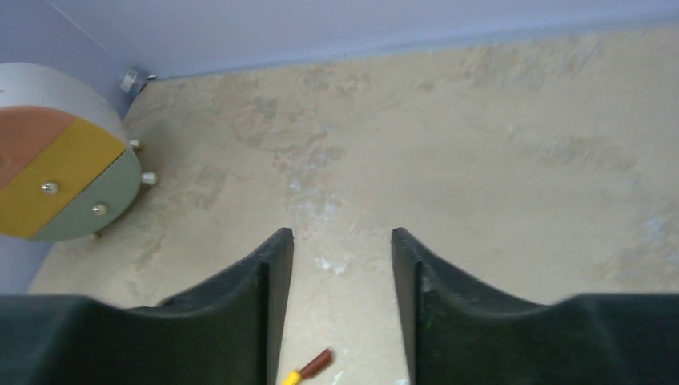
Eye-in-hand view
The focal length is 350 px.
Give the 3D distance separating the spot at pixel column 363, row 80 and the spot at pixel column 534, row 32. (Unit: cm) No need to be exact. 25 cm
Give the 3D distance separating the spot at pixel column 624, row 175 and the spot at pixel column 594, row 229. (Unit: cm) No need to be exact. 7 cm
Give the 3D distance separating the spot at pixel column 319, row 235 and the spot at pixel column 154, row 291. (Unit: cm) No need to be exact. 29 cm
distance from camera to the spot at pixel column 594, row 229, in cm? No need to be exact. 34 cm
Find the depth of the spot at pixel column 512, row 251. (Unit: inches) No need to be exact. 14 in
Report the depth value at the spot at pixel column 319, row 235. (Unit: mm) 461 mm
